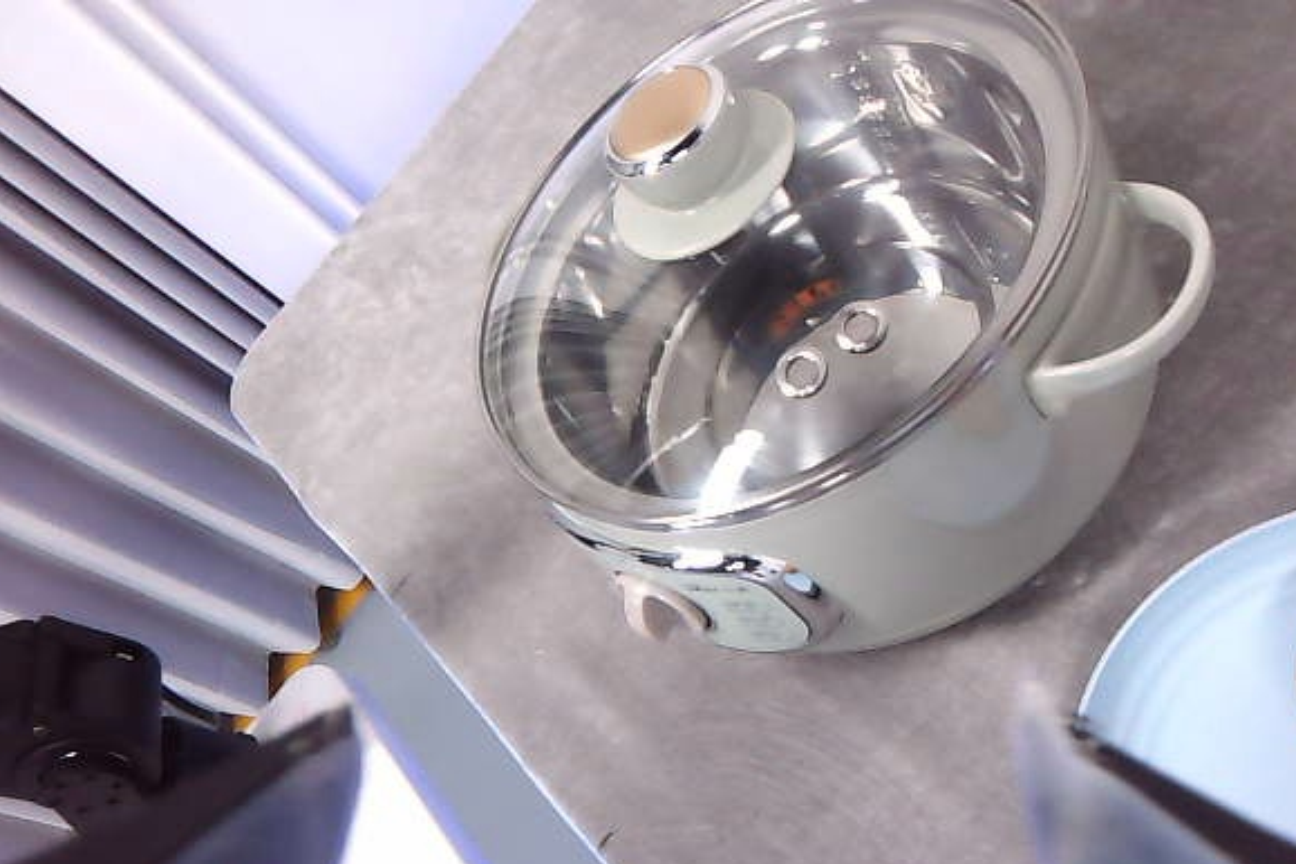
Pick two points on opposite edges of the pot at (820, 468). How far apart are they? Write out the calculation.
True size ≈ 21.9 cm
Edges: (569, 531), (1093, 122)
Apparent size = sqrt((1093 - 569)^2 + (531 - 122)^2) = 665 px
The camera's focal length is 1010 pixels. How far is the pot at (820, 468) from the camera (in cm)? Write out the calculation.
Depth = focal length * true size / apparent size = 1010 * 21.9 / 665 = 33.3 cm
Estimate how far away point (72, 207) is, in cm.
119.3
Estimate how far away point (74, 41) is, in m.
1.016
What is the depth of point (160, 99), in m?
1.079
